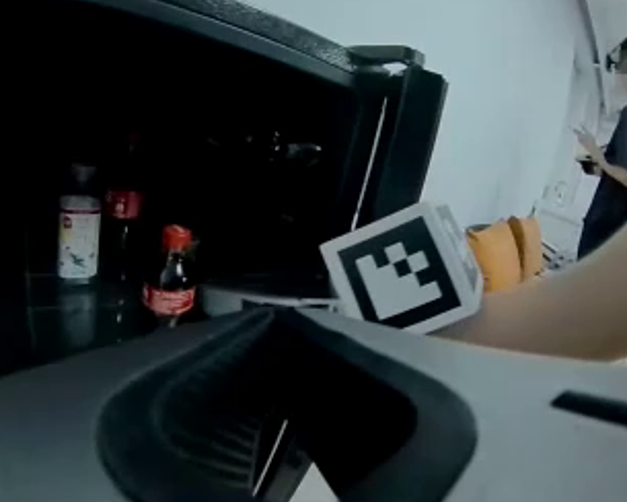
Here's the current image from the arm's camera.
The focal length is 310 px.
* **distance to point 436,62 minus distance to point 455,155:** -306mm
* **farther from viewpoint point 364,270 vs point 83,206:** Point 83,206
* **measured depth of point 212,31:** 154mm
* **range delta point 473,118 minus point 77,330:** 787mm
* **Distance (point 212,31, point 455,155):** 1283mm
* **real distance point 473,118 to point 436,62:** 414mm
